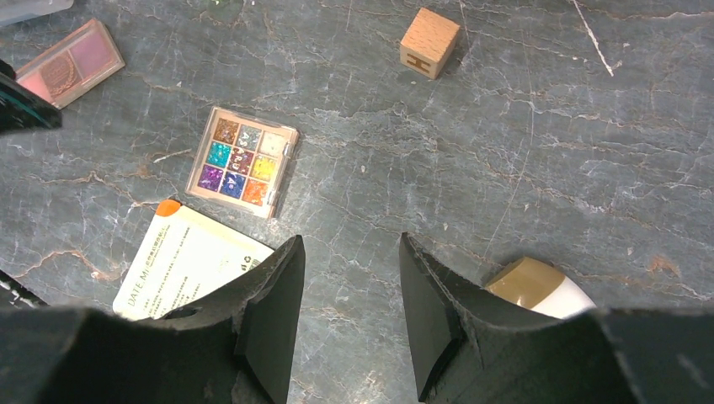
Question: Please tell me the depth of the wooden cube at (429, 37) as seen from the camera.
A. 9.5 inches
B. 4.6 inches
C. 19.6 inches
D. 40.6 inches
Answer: A

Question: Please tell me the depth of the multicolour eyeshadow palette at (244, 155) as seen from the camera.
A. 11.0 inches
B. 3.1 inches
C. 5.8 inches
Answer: A

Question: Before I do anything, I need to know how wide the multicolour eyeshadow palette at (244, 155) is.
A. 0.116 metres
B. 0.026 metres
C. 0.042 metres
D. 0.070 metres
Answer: D

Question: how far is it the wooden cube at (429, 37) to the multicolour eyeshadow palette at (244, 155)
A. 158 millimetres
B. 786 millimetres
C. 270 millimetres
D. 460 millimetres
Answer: A

